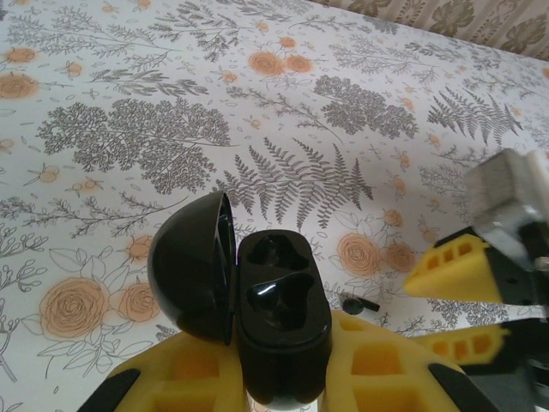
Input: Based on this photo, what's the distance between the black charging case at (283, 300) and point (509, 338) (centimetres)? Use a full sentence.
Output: The segment joining the black charging case at (283, 300) and point (509, 338) has a length of 13.9 centimetres.
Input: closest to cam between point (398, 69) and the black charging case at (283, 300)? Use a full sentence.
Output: Comparing point (398, 69) with the black charging case at (283, 300), the nearer to the camera is the black charging case at (283, 300).
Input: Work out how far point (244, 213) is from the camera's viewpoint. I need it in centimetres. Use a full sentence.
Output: Seen from the camera, point (244, 213) lies at a depth of 28.0 centimetres.
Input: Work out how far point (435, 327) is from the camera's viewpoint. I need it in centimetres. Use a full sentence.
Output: Point (435, 327) has a depth from the camera of 27.3 centimetres.
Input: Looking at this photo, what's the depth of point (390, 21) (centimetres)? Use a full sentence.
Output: The z-distance from the camera to point (390, 21) is 50.9 centimetres.
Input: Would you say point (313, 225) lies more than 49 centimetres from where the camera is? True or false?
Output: false
